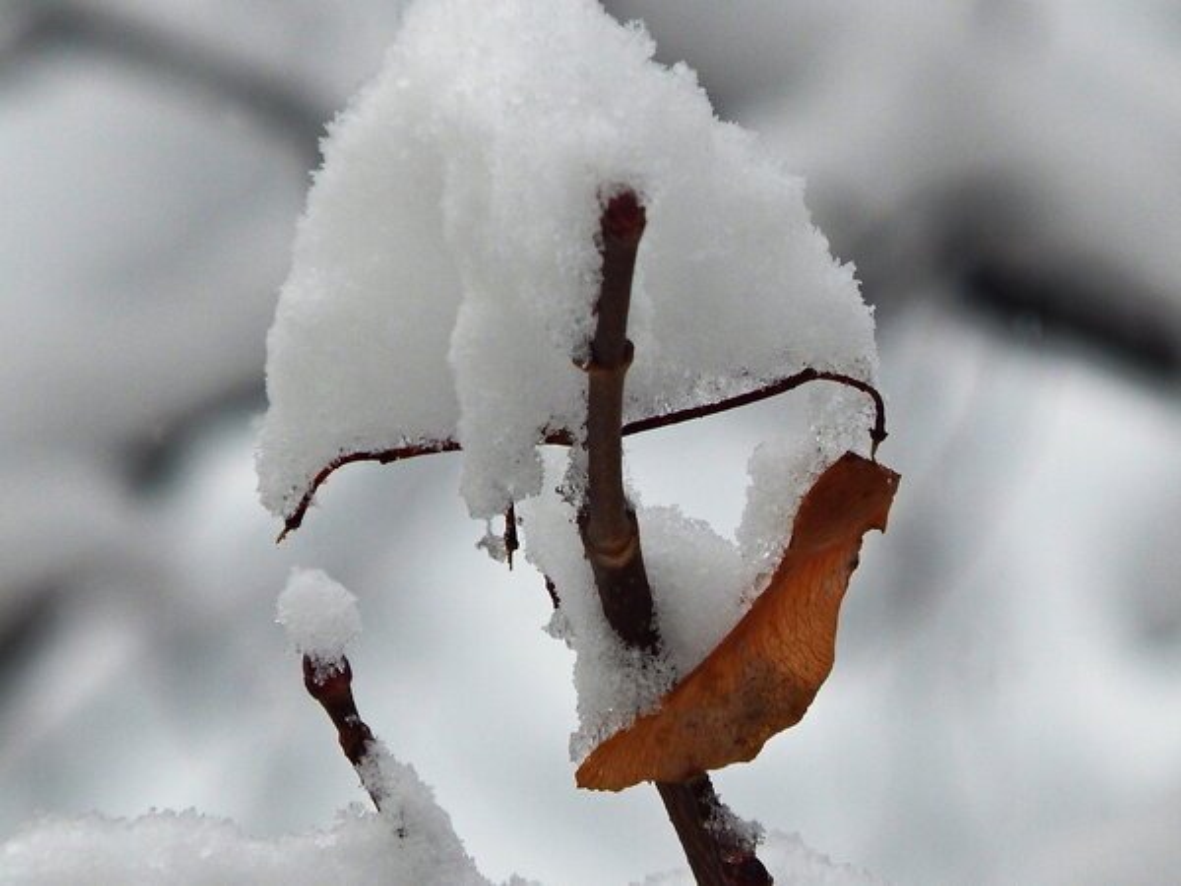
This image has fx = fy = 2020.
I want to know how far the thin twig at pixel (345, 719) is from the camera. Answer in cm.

The thin twig at pixel (345, 719) sits about 16.2 centimeters away.

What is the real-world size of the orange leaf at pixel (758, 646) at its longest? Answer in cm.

It's about 2.9 centimeters long.

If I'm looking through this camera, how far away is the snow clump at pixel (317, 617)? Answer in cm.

It's about 15.7 centimeters away.

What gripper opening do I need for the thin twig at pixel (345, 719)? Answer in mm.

roughly 2 millimeters

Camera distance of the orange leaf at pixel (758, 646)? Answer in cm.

Maybe 14.1 centimeters.

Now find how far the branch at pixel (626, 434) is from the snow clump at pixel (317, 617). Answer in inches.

Best guess: 1.2 inches.

